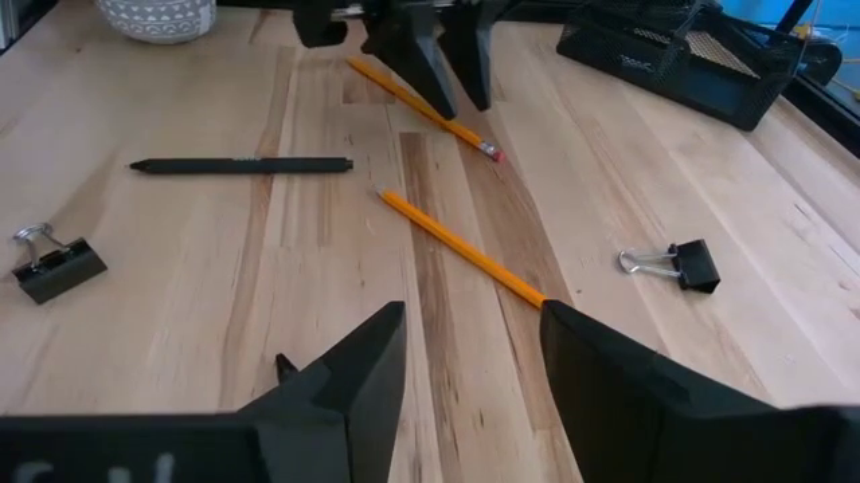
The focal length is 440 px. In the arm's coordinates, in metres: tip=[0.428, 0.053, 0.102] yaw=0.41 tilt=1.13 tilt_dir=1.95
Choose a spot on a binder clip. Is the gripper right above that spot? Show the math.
Binder clip: at (55, 273)
Going straight down, the gripper lands at: (446, 457)
Error right in the picture: about -0.194 m
Error up in the picture: about 0.072 m
Picture right, in the arm's axes = (cos(yaw), sin(yaw)) = (cos(0.41), sin(0.41)) = (0.917, 0.399)
Picture up, in the arm's axes = (-sin(yaw), cos(yaw)) = (-0.399, 0.917)
Move = error right * picture right + error up * picture up = -0.194 * (0.917, 0.399) + 0.072 * (-0.399, 0.917) = (-0.207, -0.011) m
Goal = tip + move = (0.428, 0.053) + (-0.207, -0.011) = (0.221, 0.042) m
Distance to move = sqrt((-0.207)^2 + (-0.011)^2) = 0.207 m
Lined up (within 0.02 m)? 0.207 >= 0.02, so no
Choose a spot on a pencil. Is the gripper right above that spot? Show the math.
Pencil: at (461, 132)
Going straight down, the gripper lands at: (446, 457)
Error right in the picture: about 0.012 m
Error up in the picture: about 0.231 m
Picture right, in the arm's axes = (cos(yaw), sin(yaw)) = (cos(0.41), sin(0.41)) = (0.917, 0.399)
Picture up, in the arm's axes = (-sin(yaw), cos(yaw)) = (-0.399, 0.917)
Move = error right * picture right + error up * picture up = 0.012 * (0.917, 0.399) + 0.231 * (-0.399, 0.917) = (-0.081, 0.217) m
Goal = tip + move = (0.428, 0.053) + (-0.081, 0.217) = (0.347, 0.270) m
Distance to move = sqrt((-0.081)^2 + 0.217^2) = 0.232 m
Lined up (within 0.02 m)? 0.232 >= 0.02, so no
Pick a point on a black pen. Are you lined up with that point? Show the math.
Black pen: at (190, 165)
Going straight down, the gripper lands at: (446, 457)
Error right in the picture: about -0.167 m
Error up in the picture: about 0.166 m
Picture right, in the arm's axes = (cos(yaw), sin(yaw)) = (cos(0.41), sin(0.41)) = (0.917, 0.399)
Picture up, in the arm's axes = (-sin(yaw), cos(yaw)) = (-0.399, 0.917)
Move = error right * picture right + error up * picture up = -0.167 * (0.917, 0.399) + 0.166 * (-0.399, 0.917) = (-0.219, 0.086) m
Goal = tip + move = (0.428, 0.053) + (-0.219, 0.086) = (0.209, 0.139) m
Distance to move = sqrt((-0.219)^2 + 0.086^2) = 0.235 m
Lined up (within 0.02 m)? 0.235 >= 0.02, so no
